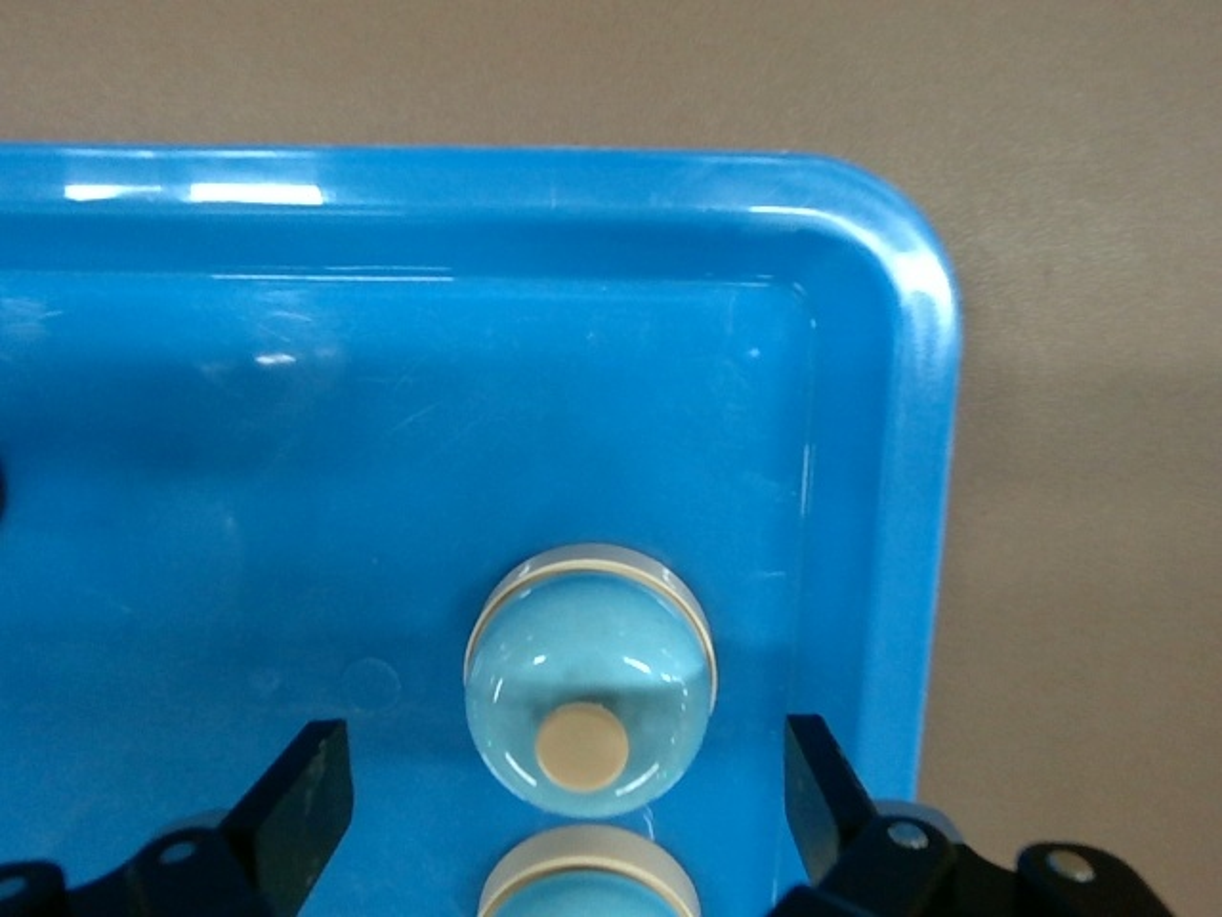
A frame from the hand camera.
<question>width of the light blue bell?</question>
<answer>5.9 centimetres</answer>
<question>Say the depth of the light blue bell.</question>
<answer>15.9 centimetres</answer>
